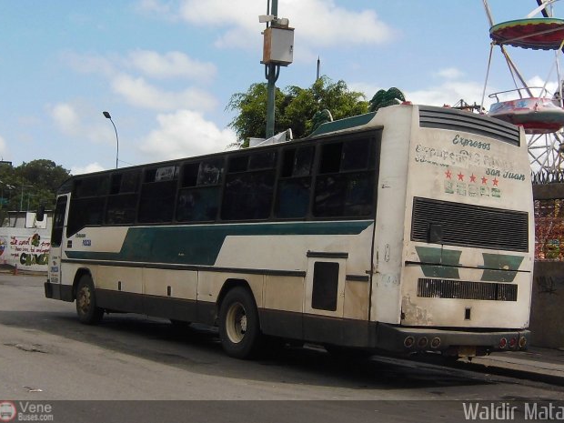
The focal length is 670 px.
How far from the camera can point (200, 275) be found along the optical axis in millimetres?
11809

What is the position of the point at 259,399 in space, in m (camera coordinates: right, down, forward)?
(-0.26, 2.16, 7.73)

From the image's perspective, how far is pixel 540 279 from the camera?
12959mm

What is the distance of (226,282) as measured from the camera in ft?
36.9

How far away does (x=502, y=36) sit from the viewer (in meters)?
38.6

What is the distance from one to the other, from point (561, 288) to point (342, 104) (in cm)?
1746

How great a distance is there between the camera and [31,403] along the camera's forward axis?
278 inches

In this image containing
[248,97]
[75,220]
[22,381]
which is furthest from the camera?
[248,97]

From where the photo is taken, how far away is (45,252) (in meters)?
41.3

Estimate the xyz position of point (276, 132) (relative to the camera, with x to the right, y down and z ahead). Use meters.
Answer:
(-0.22, -3.50, 29.81)

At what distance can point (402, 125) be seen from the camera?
28.6 feet

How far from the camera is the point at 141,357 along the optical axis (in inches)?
418

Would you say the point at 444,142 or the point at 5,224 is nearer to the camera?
the point at 444,142

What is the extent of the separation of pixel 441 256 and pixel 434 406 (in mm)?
1914

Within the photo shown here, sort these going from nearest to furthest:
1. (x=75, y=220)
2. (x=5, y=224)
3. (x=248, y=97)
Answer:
(x=75, y=220) < (x=248, y=97) < (x=5, y=224)

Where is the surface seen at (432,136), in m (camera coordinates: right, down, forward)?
(1.97, -0.98, 8.83)

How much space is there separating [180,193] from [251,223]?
7.78 feet

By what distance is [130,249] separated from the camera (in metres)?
13.8

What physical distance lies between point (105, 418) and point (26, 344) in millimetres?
5536

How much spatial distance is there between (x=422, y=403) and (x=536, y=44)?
35915 millimetres

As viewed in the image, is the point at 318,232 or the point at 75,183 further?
the point at 75,183

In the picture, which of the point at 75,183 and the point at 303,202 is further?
the point at 75,183

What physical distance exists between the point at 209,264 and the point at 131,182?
11.5ft
